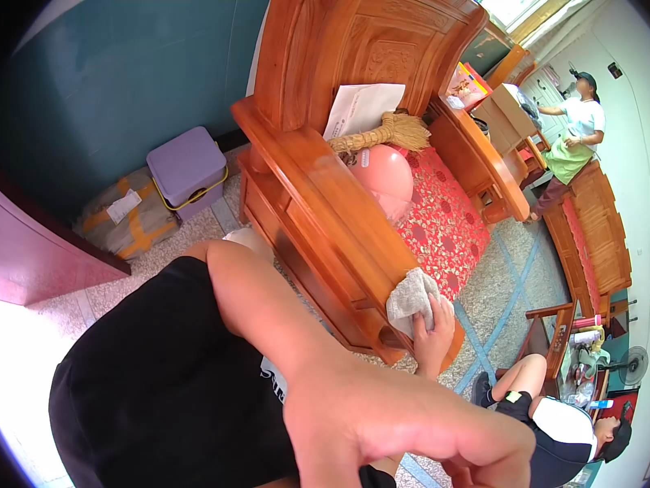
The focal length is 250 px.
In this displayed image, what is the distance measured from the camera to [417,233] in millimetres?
725

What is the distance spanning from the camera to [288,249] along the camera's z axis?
761 mm

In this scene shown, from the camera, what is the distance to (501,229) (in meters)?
1.533

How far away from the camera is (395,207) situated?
0.609m

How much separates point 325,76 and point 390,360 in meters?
0.678

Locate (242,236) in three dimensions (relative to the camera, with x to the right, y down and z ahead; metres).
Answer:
(-0.186, -0.018, 0.540)

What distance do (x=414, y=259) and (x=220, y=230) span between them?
777 mm

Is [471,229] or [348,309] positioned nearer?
[348,309]

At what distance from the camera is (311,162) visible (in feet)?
1.483

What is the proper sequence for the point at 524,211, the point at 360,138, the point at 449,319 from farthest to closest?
1. the point at 524,211
2. the point at 360,138
3. the point at 449,319

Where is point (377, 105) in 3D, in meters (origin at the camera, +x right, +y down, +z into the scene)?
(0.135, -0.376, 0.588)

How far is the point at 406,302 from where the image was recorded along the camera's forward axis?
397 millimetres

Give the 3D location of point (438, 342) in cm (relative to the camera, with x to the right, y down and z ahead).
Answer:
(18.9, 16.5, 36.5)

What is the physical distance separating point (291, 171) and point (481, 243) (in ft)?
2.513

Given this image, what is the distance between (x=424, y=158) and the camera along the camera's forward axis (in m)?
0.816

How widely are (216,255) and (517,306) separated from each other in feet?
6.264

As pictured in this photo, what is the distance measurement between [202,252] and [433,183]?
0.800 m

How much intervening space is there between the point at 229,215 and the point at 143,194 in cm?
37.0

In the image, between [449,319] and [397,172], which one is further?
[397,172]

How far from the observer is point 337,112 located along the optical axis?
501mm

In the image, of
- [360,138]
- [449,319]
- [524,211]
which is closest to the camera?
[449,319]

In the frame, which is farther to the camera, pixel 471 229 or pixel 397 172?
pixel 471 229

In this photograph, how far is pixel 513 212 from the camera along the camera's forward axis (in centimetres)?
71.9
